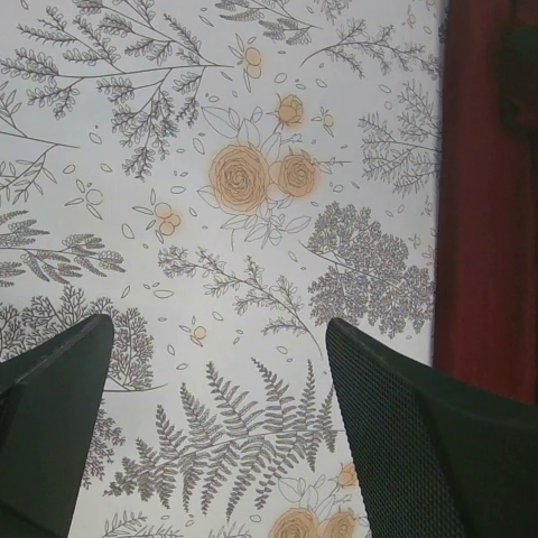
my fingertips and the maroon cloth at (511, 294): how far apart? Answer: 331 mm
